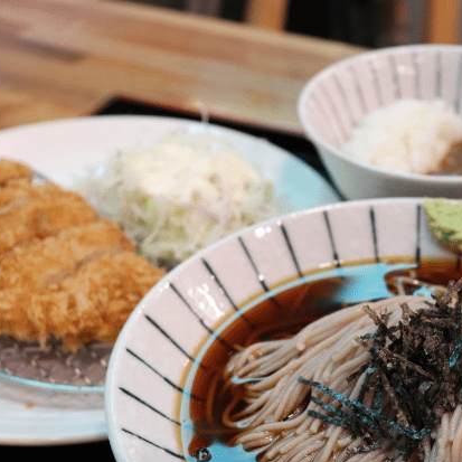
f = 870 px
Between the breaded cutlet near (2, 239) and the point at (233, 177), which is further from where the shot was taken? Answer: the point at (233, 177)
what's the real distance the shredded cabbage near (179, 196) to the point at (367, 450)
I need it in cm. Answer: around 19.2 cm
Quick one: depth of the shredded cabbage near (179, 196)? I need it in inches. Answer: around 16.6 in
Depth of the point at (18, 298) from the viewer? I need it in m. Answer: around 0.350 m
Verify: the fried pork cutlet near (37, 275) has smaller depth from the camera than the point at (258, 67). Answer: yes
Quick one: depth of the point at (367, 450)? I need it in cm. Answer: around 27.5 cm
